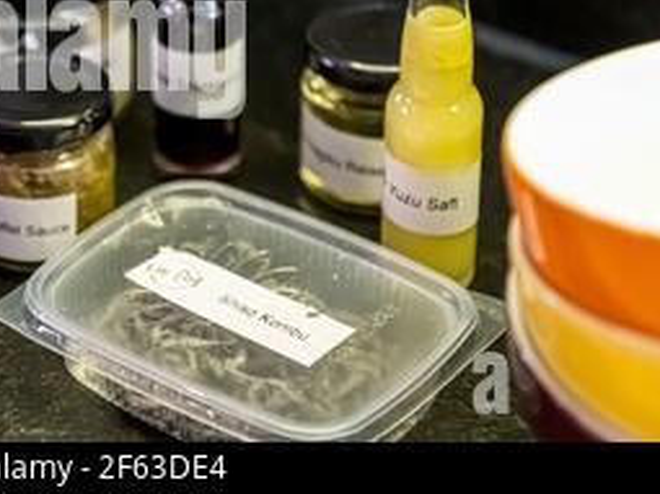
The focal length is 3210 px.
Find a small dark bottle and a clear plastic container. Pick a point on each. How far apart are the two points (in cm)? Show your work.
Small dark bottle: pixel (198, 21), depth ≈ 106.2 cm
Clear plastic container: pixel (249, 322), depth ≈ 98.8 cm
Offset in the image plane ≈ 9.5 cm
Depth offset = 106.2 - 98.8 = 7.4 cm
Distance = √(offset in the image plane² + depth offset²) = √(9.5² + 7.4²) = 12.0 cm
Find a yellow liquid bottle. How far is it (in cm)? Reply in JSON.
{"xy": [436, 112], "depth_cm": 100.0}
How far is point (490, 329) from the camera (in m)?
1.001
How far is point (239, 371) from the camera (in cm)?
97.1
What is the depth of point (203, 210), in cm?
104.9
